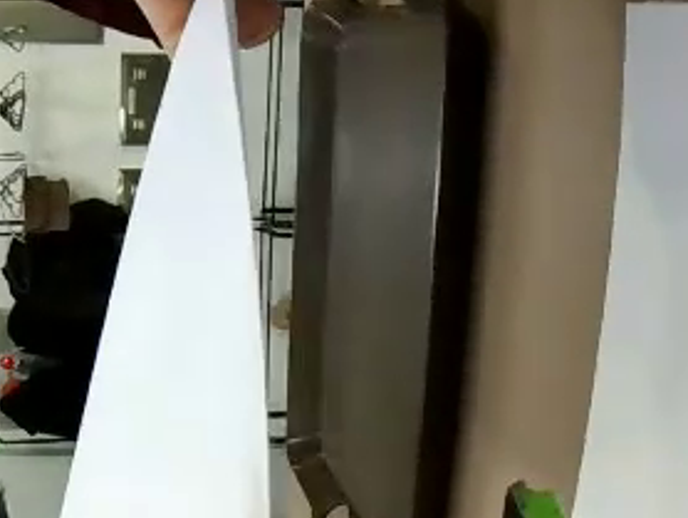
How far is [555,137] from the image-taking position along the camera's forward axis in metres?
0.379

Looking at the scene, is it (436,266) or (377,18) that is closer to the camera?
(436,266)

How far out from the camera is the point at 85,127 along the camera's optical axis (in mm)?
4063

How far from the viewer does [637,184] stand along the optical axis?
0.321 metres

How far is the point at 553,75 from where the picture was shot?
0.378 meters

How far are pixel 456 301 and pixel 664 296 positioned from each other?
16.6 cm

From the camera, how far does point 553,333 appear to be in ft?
1.266

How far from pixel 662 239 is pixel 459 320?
17.2 centimetres

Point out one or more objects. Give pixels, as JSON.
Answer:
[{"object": "held sheet", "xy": [176, 373]}]

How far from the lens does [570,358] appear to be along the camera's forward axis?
0.370 metres

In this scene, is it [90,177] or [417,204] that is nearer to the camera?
[417,204]

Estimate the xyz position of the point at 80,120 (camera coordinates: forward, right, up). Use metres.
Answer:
(4.049, -1.236, 0.655)

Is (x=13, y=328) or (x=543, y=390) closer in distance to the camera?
(x=543, y=390)

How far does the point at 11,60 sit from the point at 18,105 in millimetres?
215

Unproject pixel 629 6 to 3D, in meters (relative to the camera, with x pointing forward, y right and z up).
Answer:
(0.318, 0.110, 0.094)

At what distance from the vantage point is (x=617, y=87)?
330mm

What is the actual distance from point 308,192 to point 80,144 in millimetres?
3617

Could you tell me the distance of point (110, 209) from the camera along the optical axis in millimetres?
4204
